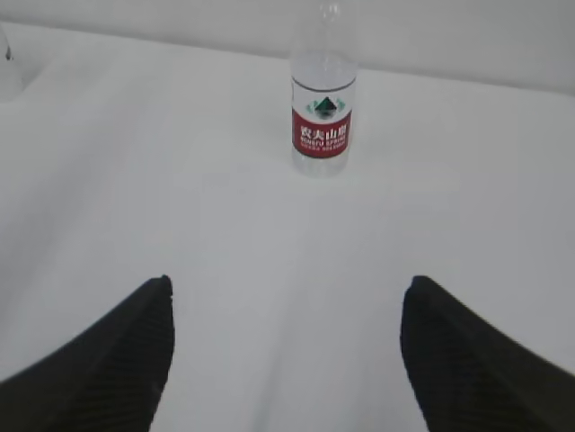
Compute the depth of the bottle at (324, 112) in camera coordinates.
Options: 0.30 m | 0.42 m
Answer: 0.42 m
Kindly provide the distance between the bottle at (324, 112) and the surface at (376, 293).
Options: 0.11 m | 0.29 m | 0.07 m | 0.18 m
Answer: 0.18 m
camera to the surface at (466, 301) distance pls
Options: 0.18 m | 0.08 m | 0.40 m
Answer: 0.40 m
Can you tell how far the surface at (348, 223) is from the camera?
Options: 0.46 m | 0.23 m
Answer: 0.46 m
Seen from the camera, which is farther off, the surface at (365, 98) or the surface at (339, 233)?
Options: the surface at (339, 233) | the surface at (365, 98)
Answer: the surface at (365, 98)
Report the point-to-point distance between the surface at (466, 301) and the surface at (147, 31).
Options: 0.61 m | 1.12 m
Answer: 0.61 m
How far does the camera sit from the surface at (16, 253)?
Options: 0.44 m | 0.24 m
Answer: 0.44 m
